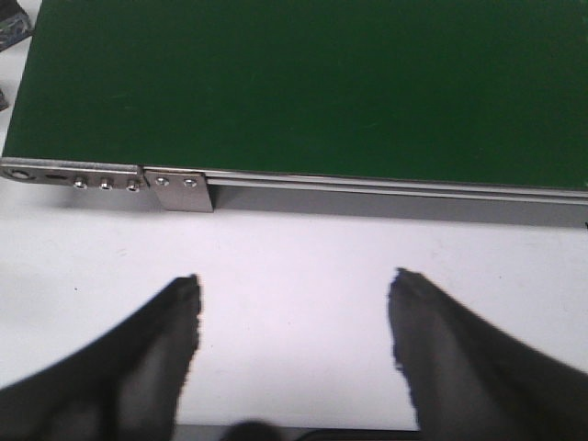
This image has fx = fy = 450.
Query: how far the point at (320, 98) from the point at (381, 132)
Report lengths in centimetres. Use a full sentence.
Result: The distance from the point at (320, 98) to the point at (381, 132) is 4.2 cm.
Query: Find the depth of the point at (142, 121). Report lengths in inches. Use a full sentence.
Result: The depth of the point at (142, 121) is 10.2 in.
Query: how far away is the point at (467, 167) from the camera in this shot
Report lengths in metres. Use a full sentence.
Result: In camera coordinates, the point at (467, 167) has a depth of 0.266 m.
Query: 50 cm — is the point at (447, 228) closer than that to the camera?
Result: yes
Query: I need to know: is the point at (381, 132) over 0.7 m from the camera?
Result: no
